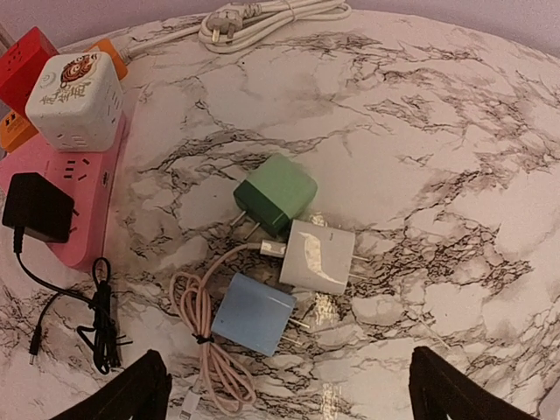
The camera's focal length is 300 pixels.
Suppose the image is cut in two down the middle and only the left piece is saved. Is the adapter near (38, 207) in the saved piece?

yes

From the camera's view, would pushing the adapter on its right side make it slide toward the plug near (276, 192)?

no

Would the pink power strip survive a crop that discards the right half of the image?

yes

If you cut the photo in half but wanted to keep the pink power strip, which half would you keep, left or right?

left

